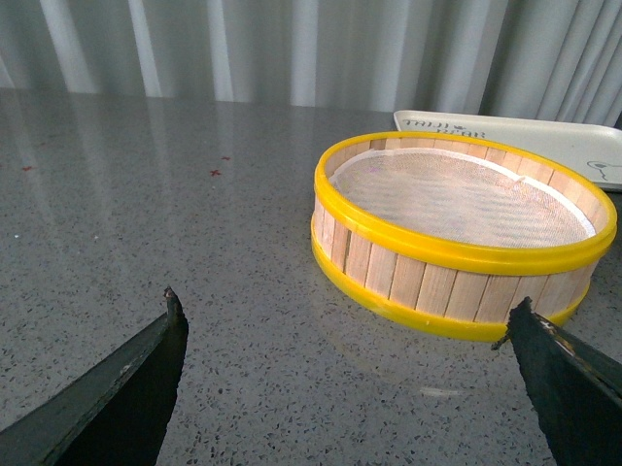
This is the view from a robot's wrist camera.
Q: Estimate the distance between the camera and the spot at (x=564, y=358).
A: approx. 8.0cm
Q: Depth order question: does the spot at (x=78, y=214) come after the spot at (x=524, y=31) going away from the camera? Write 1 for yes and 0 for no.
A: 0
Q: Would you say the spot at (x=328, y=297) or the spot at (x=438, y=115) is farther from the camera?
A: the spot at (x=438, y=115)
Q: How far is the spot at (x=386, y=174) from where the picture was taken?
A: approx. 38.3cm
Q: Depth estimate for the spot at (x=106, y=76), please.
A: approx. 74.5cm
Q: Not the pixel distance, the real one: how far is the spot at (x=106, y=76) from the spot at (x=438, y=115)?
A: approx. 63.6cm
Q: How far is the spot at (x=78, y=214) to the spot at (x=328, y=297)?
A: approx. 24.9cm
